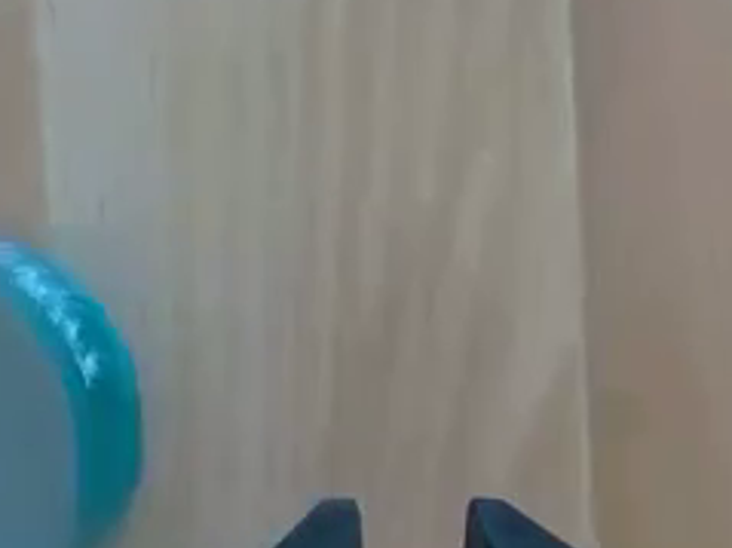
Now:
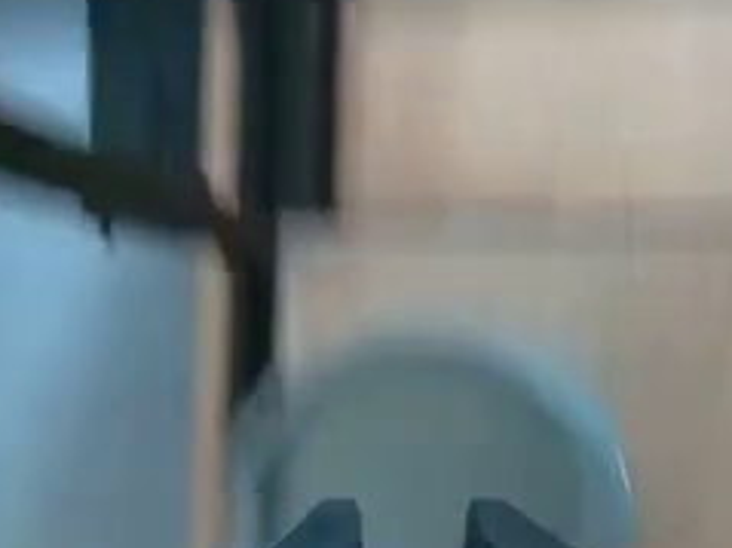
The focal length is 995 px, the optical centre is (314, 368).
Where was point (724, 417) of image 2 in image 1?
out of view
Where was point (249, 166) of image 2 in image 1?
out of view
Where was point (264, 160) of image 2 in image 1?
out of view
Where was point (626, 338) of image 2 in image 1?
out of view
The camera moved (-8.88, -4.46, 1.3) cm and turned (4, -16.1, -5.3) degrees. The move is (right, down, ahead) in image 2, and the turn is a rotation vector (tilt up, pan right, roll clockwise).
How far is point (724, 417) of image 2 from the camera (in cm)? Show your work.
Same point in image 1: out of view, so can't triangulate
Depth ≈ 16.6 cm
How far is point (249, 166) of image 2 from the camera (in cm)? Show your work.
Same point in image 1: out of view, so can't triangulate
Depth ≈ 22.1 cm
